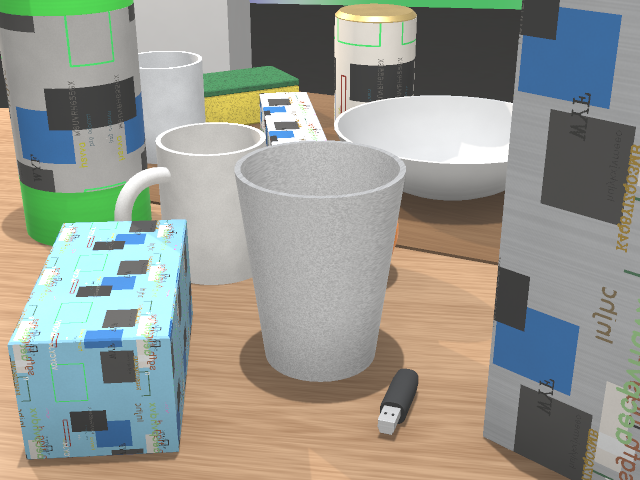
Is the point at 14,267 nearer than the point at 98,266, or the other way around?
the point at 98,266

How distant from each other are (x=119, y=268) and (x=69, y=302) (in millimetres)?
39

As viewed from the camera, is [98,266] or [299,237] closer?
[299,237]

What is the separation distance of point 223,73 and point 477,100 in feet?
0.860

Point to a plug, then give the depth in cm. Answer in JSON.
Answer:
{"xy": [397, 400], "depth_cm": 42.1}

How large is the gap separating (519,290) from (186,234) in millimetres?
198

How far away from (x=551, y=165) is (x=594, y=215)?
0.99 inches

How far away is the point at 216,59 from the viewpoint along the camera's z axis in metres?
2.004

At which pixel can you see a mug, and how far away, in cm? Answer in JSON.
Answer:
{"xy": [201, 195], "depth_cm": 53.3}

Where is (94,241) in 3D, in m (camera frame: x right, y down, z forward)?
(-0.118, 0.001, 0.469)

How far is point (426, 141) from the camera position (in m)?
0.768

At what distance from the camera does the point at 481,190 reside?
648 millimetres

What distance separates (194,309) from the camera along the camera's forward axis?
52.8cm

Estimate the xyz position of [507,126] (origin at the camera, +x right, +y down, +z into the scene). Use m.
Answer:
(0.158, -0.096, 0.754)

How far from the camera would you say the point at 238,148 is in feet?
1.917

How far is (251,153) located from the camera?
46.0 cm

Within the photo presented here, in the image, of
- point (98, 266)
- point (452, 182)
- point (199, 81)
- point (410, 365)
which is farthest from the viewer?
point (199, 81)

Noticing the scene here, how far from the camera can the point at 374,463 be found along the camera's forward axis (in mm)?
398

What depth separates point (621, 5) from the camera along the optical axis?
0.309 m
